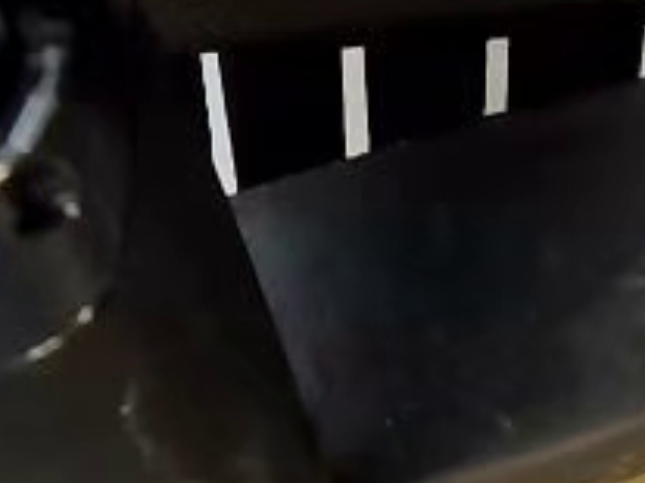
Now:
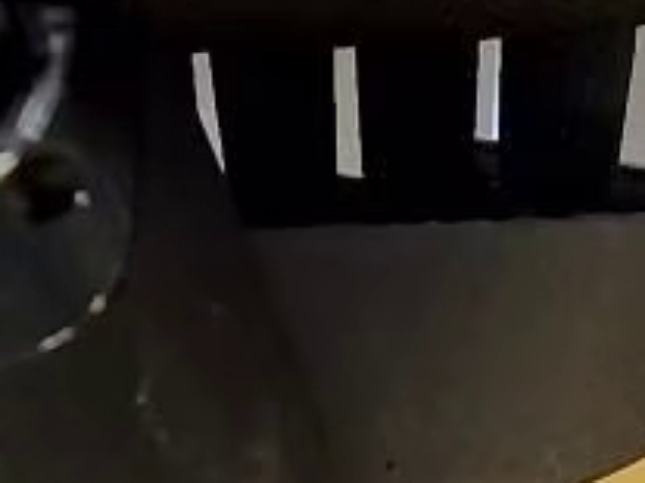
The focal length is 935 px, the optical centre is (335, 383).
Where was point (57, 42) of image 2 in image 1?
on the gripper
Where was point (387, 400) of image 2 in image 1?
moved
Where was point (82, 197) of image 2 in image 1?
on the gripper
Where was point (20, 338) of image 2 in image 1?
on the gripper
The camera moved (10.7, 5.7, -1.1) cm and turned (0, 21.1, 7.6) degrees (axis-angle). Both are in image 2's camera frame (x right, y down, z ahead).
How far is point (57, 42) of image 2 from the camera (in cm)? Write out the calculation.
In image 1: it moves with the camera, so can't triangulate
Estimated depth ≈ 5.9 cm
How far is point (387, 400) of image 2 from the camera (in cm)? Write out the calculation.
In image 1: it moved, so can't triangulate
Estimated depth ≈ 8.4 cm
